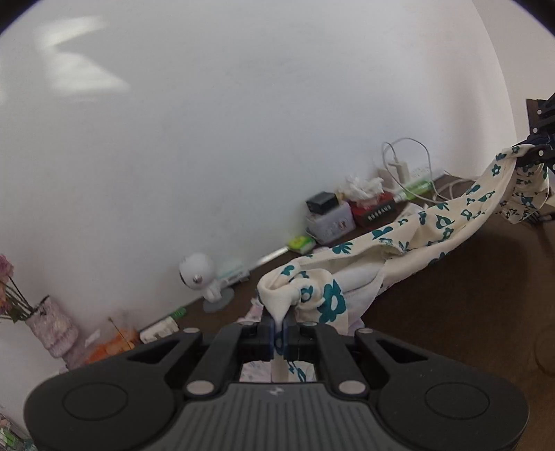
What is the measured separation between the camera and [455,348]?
0.249 metres

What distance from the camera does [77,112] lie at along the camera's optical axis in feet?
1.302

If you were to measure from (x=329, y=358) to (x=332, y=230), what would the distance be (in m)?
0.523

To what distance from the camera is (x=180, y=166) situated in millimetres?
520

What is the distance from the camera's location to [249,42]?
0.440 metres

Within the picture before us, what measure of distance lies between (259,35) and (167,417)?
0.661m

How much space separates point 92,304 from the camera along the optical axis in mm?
575

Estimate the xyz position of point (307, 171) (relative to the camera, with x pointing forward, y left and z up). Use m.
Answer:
(0.595, -0.072, 0.191)

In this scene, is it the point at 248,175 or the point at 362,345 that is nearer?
the point at 362,345

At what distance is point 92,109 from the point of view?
40.7 centimetres

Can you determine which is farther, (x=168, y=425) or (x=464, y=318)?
(x=464, y=318)

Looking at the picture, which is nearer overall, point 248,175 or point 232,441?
point 232,441

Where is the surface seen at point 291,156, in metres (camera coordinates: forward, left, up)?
(0.573, -0.033, 0.219)

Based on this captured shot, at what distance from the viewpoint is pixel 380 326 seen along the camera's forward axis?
33.8 cm

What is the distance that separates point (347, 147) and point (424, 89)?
1.160 feet

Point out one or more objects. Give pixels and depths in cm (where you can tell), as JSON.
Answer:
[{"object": "cream floral garment", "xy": [434, 226]}, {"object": "plain white wall", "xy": [243, 121], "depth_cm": 51.6}]

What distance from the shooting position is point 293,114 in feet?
1.754

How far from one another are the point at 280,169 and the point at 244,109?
0.163 meters
